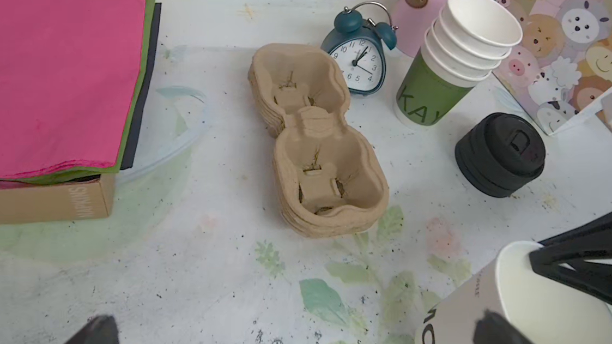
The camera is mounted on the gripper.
Prompt: From the camera's view, which side of the white paper cup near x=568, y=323 should you push, left or right, to slide it toward the alarm clock?
Response: Right.

Prompt: If x increases rightward in the image, is the image x of the alarm clock minus the image x of the white paper cup positive or negative?
Response: Negative.

Prompt: Would the camera flash's light be weaker by the time it reached the alarm clock than at the white paper cup?
Response: Yes.

Prompt: With focus locked on the white paper cup, does the alarm clock sit behind the focus or in front of the focus?
Response: Behind the focus.

